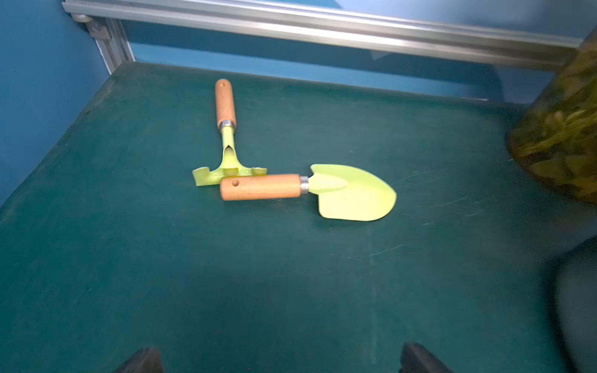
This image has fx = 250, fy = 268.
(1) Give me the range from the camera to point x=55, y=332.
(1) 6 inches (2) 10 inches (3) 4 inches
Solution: (1) 6 inches
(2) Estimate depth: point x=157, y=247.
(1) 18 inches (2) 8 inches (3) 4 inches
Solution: (2) 8 inches
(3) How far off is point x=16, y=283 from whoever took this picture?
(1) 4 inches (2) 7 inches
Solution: (2) 7 inches
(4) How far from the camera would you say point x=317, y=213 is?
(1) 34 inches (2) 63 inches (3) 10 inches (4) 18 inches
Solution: (3) 10 inches
